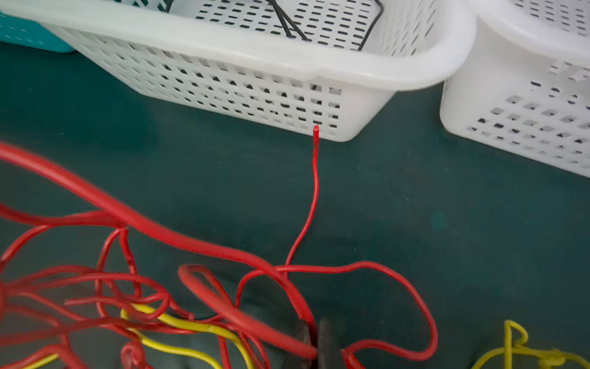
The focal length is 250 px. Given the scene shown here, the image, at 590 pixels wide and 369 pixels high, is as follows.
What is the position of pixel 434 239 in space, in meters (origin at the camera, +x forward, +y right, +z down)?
(0.170, 0.100, 0.036)

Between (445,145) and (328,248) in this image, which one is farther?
(445,145)

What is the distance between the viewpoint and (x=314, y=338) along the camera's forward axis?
0.09 meters

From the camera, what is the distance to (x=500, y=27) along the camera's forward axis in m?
0.10

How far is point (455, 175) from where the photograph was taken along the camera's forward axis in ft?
0.62

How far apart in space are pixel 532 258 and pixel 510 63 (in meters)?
0.13

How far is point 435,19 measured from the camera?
120 millimetres

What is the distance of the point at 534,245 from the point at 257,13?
1.008 feet

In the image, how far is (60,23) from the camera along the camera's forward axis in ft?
0.37

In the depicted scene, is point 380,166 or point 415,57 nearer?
point 415,57

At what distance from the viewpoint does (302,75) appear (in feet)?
0.33

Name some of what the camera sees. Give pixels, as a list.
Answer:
- red cable (176, 238)

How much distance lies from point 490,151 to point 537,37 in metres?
0.13

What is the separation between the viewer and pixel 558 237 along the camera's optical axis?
165 millimetres

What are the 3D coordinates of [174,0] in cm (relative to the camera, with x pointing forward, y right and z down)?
(25.3, -11.5, -16.6)

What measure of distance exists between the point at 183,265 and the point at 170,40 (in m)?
0.13

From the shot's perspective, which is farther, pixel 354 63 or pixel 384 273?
pixel 384 273

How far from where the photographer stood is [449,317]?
0.15 meters
